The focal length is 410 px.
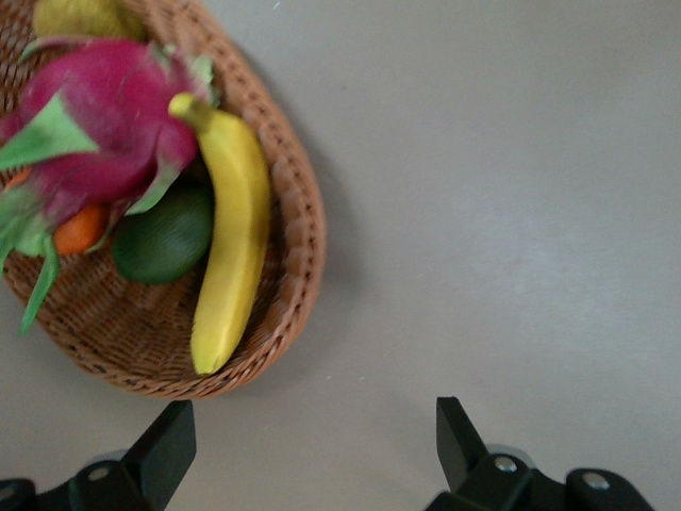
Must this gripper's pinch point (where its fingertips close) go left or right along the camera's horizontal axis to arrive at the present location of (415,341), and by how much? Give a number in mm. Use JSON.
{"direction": "right", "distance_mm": 73}

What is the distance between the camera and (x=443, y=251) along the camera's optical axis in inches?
13.41

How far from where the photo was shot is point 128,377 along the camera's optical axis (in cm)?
31.1

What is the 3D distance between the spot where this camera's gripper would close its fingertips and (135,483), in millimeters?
71

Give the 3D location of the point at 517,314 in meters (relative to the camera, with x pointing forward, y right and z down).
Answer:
(0.342, 0.146, 0.048)

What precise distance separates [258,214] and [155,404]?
0.731ft

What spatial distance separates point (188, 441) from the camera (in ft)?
0.47

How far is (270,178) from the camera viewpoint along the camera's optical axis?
0.31 m

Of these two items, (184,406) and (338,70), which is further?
(338,70)

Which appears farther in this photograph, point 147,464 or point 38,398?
point 38,398

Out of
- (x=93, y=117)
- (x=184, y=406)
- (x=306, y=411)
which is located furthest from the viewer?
(x=306, y=411)

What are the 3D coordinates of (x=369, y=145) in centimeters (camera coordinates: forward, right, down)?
(33.3, 2.2, -9.0)

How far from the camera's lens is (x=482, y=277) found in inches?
13.42

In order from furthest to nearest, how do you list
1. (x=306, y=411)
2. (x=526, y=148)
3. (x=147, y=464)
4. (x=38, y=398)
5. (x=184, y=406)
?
(x=38, y=398) > (x=306, y=411) > (x=526, y=148) > (x=184, y=406) > (x=147, y=464)

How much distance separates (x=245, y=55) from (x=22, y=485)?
1.048ft

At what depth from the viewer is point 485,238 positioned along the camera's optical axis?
336mm

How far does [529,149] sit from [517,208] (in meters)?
0.05

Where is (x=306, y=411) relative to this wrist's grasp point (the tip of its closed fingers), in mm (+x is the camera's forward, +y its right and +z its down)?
(210, -22, 81)

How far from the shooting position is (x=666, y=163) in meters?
0.32

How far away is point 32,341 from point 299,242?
299 mm

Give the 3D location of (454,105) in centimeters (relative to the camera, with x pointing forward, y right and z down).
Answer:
(32.3, 8.8, -11.9)

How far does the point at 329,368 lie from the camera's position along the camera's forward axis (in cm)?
36.6

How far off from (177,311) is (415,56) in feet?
0.94

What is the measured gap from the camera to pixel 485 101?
1.052ft

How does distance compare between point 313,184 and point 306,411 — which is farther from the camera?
point 306,411

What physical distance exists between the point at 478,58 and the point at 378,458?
35.0cm

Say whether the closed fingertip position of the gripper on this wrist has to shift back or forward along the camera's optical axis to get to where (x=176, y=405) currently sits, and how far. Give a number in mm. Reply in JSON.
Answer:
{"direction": "back", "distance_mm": 22}
